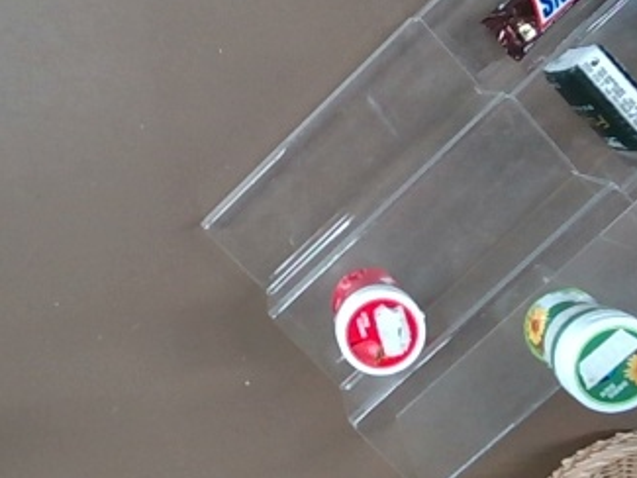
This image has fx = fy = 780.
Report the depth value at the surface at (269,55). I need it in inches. Its depth is about 23.0 inches.
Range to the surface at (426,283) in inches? The camera is 24.2 inches from the surface at (426,283).
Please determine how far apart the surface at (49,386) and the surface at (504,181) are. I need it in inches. About 15.6 inches apart.
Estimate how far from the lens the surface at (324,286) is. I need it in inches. 23.5 inches, roughly.
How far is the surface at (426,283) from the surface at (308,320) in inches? Looks like 3.8 inches.
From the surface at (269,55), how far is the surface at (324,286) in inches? Best guess: 7.1 inches.
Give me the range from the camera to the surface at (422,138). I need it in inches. That's 23.6 inches.
